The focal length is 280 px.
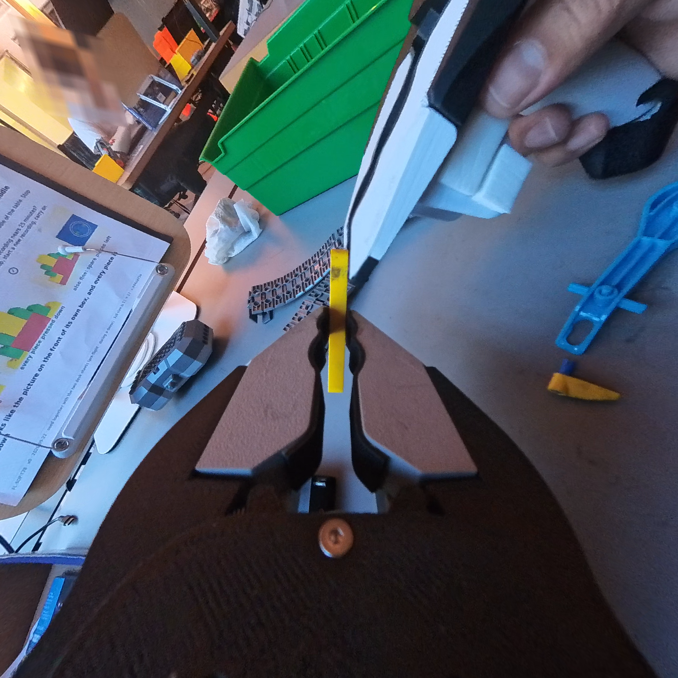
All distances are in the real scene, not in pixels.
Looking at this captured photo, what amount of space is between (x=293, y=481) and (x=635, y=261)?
0.168 metres

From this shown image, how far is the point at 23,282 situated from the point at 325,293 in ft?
0.976

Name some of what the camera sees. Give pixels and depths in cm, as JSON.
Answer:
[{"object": "green bin", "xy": [311, 110], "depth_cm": 24.9}, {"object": "grey table", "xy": [477, 330], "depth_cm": 16.6}, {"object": "thin yellow bar", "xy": [337, 348], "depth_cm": 14.1}]

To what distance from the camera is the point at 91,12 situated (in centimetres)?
124.3

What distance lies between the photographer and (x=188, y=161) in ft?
6.272

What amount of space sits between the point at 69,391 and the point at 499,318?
1.227ft

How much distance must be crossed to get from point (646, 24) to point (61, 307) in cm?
43.4

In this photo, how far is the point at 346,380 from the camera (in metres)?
0.204

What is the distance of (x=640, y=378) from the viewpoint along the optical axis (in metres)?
0.119

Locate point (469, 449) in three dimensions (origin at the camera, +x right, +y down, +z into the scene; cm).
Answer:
(3.2, 2.7, 6.9)

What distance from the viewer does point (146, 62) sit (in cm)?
148.9

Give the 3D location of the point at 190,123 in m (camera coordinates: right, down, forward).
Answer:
(-0.883, -1.278, 1.688)

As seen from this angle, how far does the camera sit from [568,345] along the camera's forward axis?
135 mm

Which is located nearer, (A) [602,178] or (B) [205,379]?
(A) [602,178]

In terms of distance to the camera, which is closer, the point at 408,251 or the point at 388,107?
the point at 388,107

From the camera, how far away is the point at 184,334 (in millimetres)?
290

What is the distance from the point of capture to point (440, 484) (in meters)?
0.062

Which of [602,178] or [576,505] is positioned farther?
[602,178]
